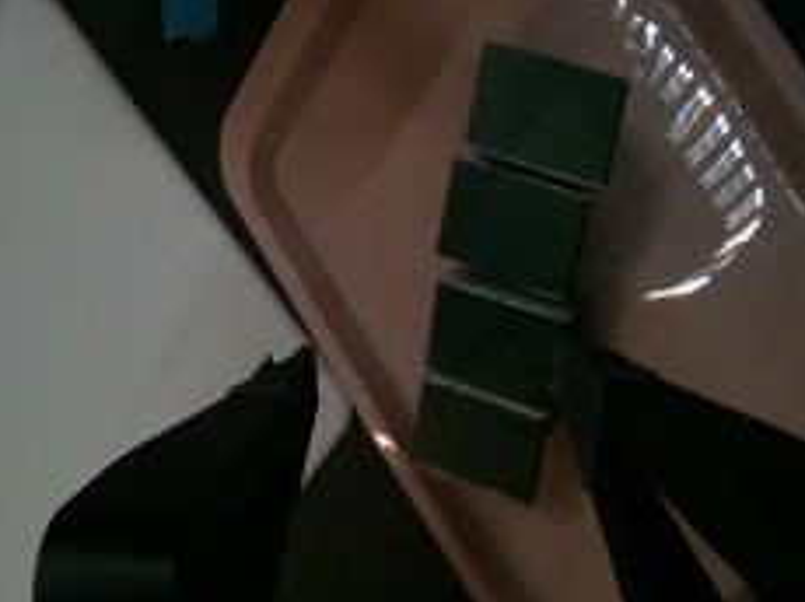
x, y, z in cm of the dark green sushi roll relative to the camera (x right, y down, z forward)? [3.4, -0.6, 15.4]
